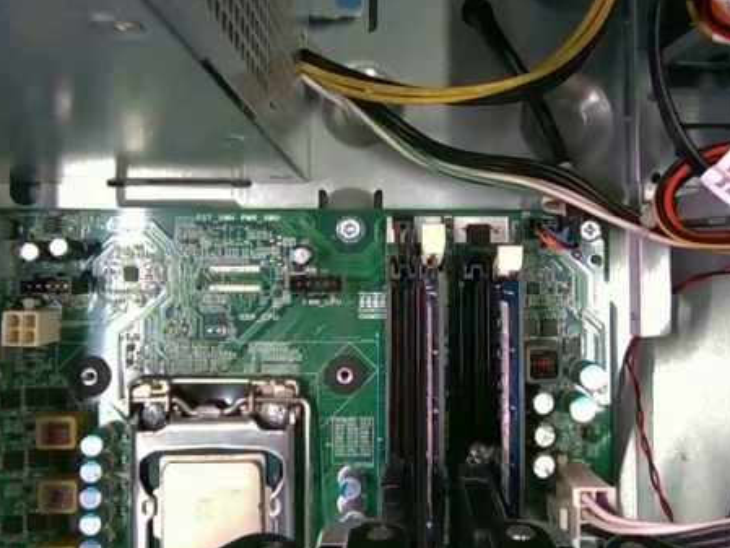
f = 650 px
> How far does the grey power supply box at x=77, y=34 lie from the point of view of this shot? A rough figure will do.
It's about 0.07 m away.
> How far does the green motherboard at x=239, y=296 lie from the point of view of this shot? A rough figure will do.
It's about 0.19 m away.
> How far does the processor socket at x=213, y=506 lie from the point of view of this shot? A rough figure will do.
It's about 0.19 m away.
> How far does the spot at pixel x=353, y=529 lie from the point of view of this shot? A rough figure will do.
It's about 0.11 m away.
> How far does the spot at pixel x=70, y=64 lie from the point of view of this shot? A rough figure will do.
It's about 0.08 m away.
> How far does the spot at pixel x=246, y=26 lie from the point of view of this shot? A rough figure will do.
It's about 0.10 m away.
